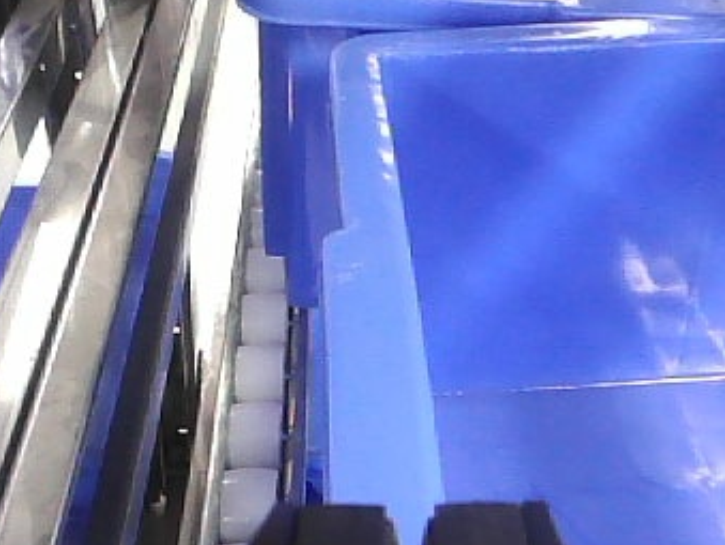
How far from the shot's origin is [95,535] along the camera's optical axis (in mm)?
414

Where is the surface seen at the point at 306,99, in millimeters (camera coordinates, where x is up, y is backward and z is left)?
(69, -424, 22)

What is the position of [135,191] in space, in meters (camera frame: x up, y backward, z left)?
(0.044, -0.572, 0.122)

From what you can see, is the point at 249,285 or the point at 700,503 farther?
the point at 249,285

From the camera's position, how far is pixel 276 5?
1.272 feet

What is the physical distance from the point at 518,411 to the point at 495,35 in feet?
0.56

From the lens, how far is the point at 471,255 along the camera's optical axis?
0.42 metres

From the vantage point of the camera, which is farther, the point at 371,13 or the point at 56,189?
the point at 56,189

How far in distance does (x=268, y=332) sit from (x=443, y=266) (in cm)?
16.6

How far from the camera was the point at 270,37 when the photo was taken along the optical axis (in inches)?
16.33

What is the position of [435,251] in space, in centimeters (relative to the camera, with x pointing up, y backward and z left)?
(0.9, -42.7, -2.9)

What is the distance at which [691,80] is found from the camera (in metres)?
0.39

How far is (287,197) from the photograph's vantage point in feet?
1.65

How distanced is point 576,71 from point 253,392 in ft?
0.77

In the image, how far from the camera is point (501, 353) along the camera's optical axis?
45.3 centimetres

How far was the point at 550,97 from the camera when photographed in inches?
15.32

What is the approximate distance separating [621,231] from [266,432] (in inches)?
7.59

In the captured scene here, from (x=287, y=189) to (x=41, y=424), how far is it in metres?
0.15

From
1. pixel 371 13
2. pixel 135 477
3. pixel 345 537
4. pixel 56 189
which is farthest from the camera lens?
pixel 56 189

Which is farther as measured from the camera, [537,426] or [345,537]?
[537,426]

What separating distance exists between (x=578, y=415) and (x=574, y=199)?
101 millimetres

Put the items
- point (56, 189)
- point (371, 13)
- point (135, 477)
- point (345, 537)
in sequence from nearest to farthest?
1. point (345, 537)
2. point (371, 13)
3. point (135, 477)
4. point (56, 189)

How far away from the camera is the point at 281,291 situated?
0.61 metres
